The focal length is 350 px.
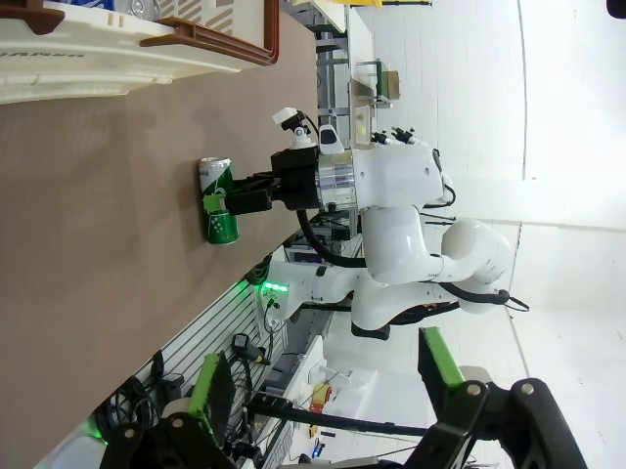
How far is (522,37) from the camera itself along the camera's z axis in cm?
310.1

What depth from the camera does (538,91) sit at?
324.7cm

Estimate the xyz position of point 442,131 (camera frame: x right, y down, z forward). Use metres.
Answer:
(1.589, -1.296, 3.810)

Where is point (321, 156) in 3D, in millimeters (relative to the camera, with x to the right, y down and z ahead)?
(21, -120, 491)

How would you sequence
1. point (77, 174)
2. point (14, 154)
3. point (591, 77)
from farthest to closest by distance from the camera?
point (591, 77)
point (77, 174)
point (14, 154)

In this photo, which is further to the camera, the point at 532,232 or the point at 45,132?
the point at 532,232

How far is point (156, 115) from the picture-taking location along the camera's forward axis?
1.511 ft

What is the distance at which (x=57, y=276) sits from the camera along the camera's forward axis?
1.007 feet

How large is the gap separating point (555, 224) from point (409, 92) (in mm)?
2411

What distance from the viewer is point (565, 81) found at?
3.08m

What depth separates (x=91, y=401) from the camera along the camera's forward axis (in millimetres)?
342

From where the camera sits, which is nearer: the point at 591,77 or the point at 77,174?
the point at 77,174

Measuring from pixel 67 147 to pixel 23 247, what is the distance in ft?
0.39

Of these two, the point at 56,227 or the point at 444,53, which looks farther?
the point at 444,53

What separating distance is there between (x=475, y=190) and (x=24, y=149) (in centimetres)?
433.2

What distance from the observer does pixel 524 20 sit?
301.6 centimetres

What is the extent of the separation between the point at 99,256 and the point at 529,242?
4565 millimetres

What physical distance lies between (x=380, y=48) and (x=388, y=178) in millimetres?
3988

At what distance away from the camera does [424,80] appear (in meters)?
3.68

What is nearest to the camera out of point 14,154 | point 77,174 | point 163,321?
point 14,154

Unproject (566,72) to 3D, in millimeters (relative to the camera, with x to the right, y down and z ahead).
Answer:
(3072, -2003, 3032)

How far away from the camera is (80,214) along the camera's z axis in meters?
0.34

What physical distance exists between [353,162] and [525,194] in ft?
13.56
